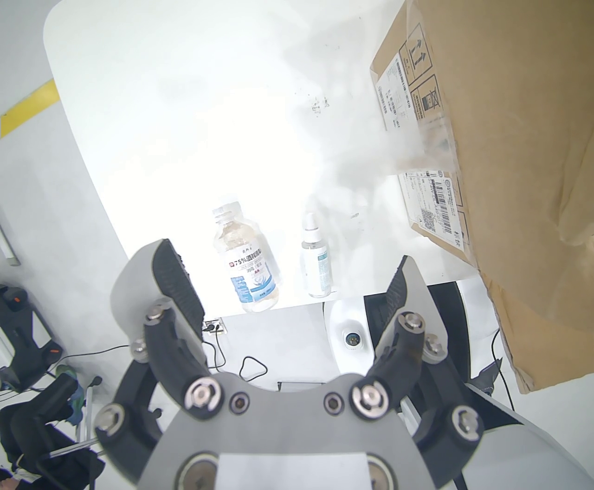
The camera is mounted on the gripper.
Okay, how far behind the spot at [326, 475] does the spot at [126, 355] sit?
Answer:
131.2 cm farther.
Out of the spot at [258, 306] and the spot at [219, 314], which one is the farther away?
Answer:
The spot at [219, 314].
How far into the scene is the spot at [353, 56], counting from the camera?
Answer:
It's about 28.1 cm away.
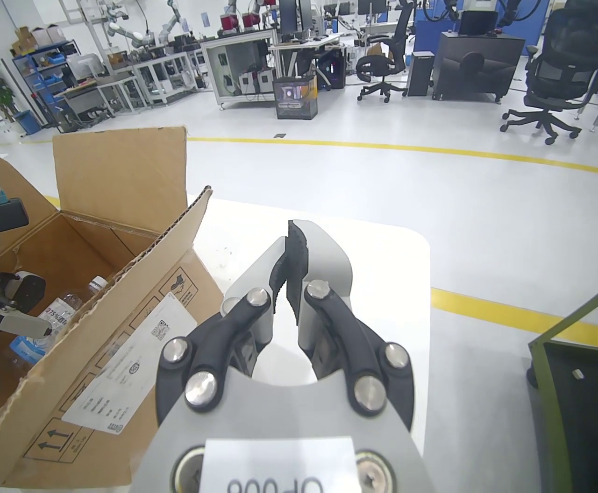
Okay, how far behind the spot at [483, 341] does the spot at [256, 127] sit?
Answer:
186.6 cm farther.
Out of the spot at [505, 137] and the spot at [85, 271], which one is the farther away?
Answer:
The spot at [505, 137].
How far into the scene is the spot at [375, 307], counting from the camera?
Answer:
It's about 32.7 cm away.
